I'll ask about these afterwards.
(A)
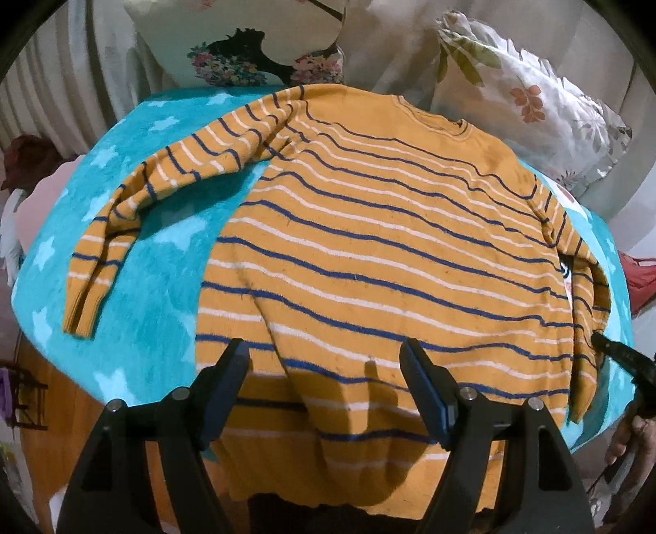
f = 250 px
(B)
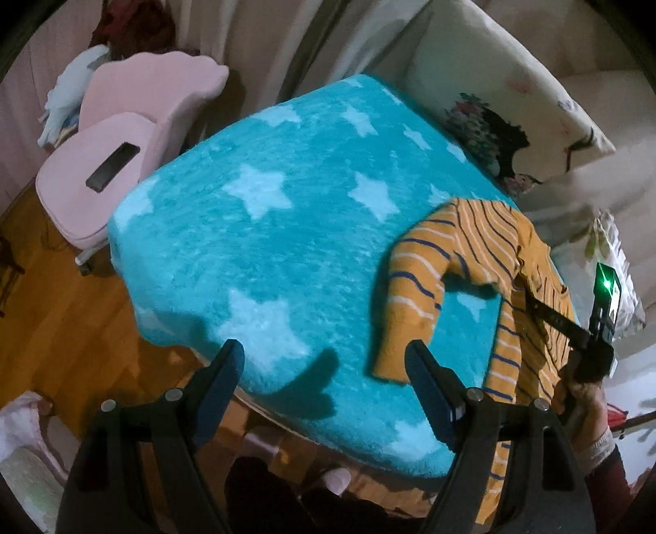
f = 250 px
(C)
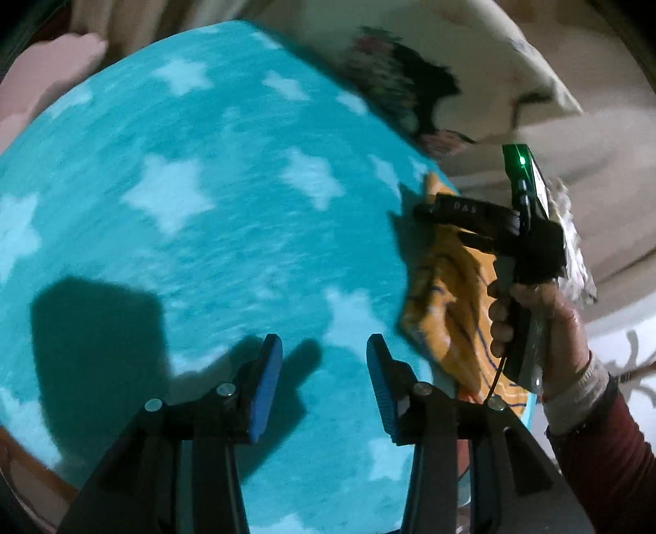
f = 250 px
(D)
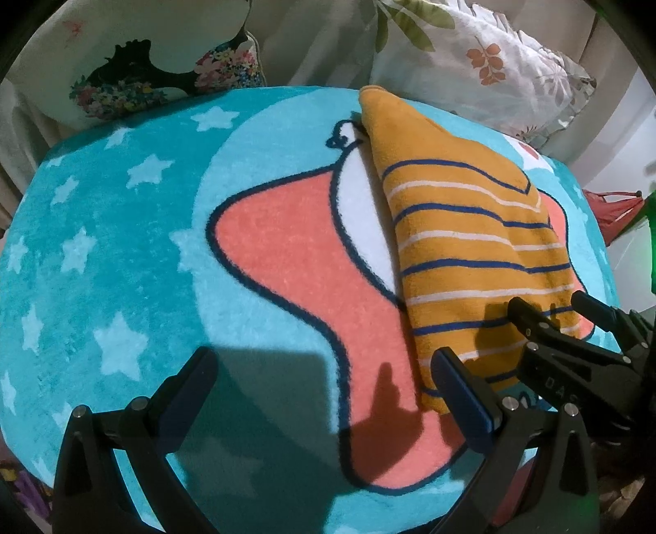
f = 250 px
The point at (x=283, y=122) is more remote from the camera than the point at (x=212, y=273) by 7 cm.
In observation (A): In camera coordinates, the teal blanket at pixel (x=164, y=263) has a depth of 19 cm.
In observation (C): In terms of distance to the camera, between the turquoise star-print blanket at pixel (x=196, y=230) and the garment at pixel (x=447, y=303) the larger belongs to the garment.
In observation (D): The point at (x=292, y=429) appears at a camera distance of 14 cm.
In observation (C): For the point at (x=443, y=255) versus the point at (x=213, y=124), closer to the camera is the point at (x=213, y=124).
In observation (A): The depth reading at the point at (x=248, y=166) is 25 cm.
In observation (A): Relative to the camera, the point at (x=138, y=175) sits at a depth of 20 cm.
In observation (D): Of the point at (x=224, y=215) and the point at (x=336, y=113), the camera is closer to the point at (x=224, y=215).
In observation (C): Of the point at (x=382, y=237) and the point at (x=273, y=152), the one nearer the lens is the point at (x=273, y=152).
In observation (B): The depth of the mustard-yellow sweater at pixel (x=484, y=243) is 27 cm.
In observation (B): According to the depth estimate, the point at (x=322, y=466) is 75 cm from the camera.
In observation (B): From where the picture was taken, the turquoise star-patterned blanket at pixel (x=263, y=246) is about 17 cm away.
